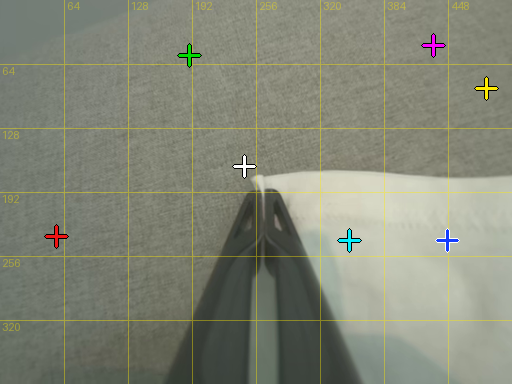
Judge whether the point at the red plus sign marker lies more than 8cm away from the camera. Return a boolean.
true

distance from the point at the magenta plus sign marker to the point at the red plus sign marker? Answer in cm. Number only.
19

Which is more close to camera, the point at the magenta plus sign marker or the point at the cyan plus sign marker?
point at the cyan plus sign marker

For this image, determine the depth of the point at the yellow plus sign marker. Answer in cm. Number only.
10

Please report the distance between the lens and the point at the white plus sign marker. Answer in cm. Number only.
11

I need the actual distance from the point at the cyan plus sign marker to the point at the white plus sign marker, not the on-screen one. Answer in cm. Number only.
5

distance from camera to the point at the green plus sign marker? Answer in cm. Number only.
13

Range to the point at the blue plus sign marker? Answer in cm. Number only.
9

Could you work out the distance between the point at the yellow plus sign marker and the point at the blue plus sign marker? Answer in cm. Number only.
7

